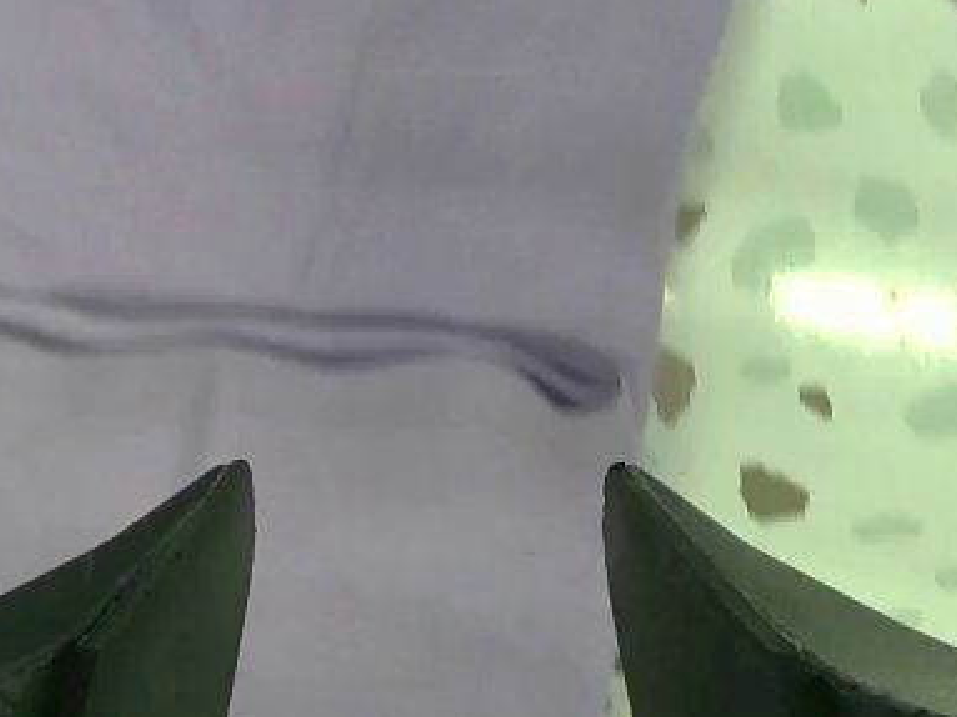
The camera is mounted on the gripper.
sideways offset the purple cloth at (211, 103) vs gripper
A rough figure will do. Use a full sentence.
The side offset from the fingertips to the purple cloth works out to 2 in left.
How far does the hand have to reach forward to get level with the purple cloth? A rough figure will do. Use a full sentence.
The purple cloth lies ahead of the gripper tips, along the gripper axis, by 5 in.
